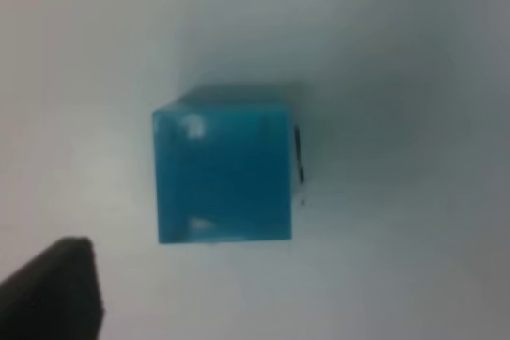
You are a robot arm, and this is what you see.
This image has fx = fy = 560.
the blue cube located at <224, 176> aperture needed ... 3.8 centimeters
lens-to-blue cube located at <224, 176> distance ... 16.1 centimeters
